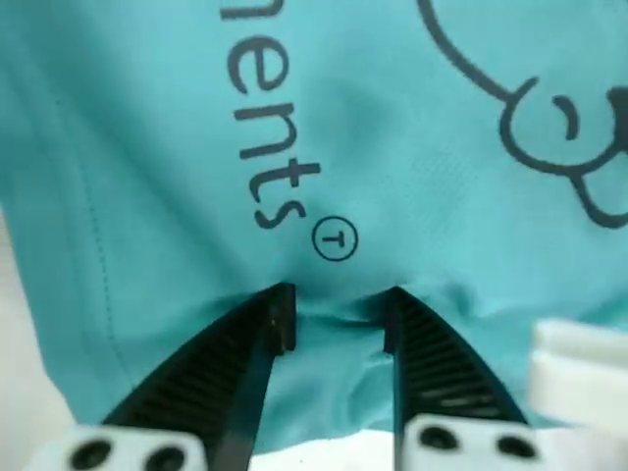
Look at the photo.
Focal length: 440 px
### Estimate depth: the surface at column 217, row 198. Answer in cm.
10.8cm or so.

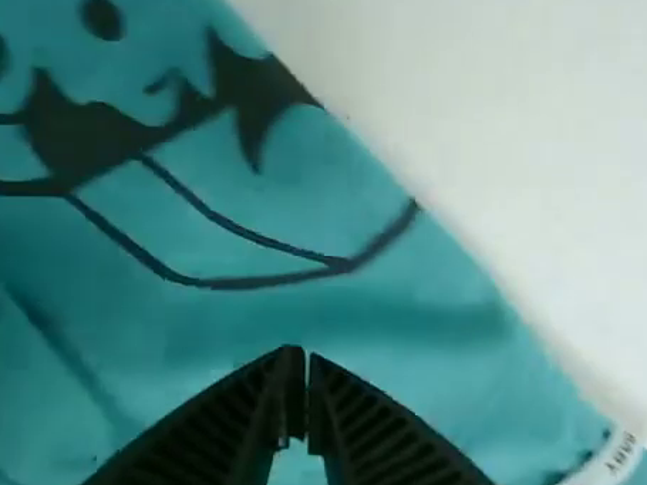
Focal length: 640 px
### Estimate depth: the surface at column 94, row 253. Answer in cm.
17.1cm or so.

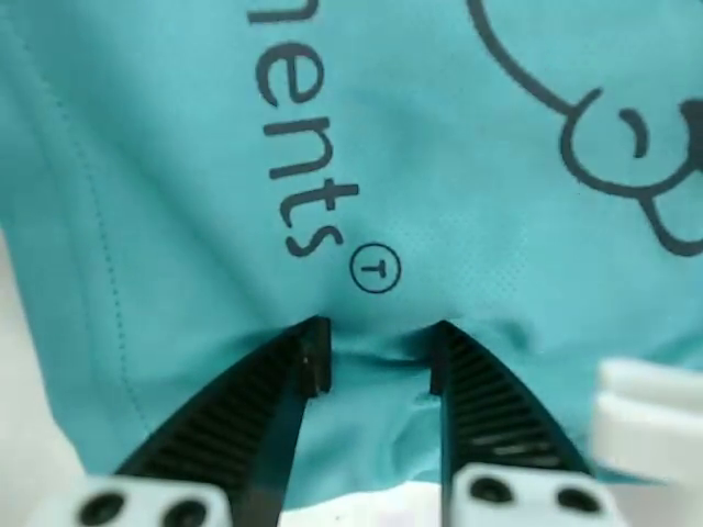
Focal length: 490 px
### Estimate depth: the surface at column 192, row 507. Answer in cm.
7.4cm or so.

